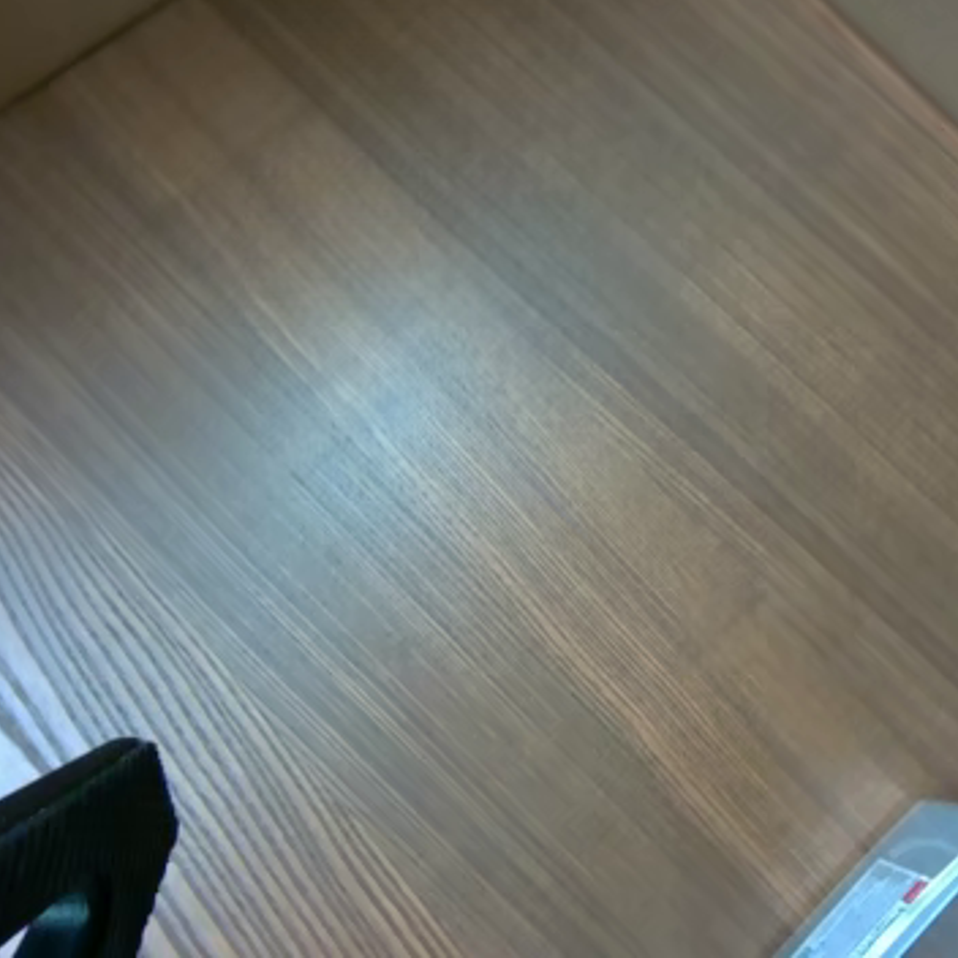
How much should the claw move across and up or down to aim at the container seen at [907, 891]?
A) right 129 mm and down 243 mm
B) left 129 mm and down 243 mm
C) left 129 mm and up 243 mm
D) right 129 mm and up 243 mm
A) right 129 mm and down 243 mm
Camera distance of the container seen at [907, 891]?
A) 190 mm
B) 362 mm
B) 362 mm
